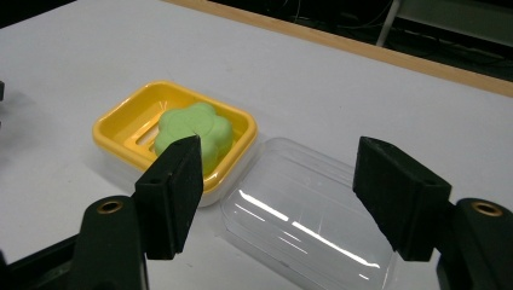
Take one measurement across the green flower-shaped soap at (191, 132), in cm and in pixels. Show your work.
Physical size ~ 6.3 cm
Endpoints: (160, 119), (229, 149)
Size in pixels = sqrt((229 - 160)**2 + (149 - 119)**2) = 75 px
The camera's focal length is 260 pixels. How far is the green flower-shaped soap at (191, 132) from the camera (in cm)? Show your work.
Distance from the camera = focal length * physical size / size in pixels = 260 * 6.3 / 75 = 21.8 cm
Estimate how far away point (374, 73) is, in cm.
34.2
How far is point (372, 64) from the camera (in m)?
0.35
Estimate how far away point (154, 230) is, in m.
0.07
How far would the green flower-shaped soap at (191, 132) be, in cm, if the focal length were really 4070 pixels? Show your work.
Distance from the camera = focal length * physical size / size in pixels = 4070 * 6.3 / 75 = 341.9 cm
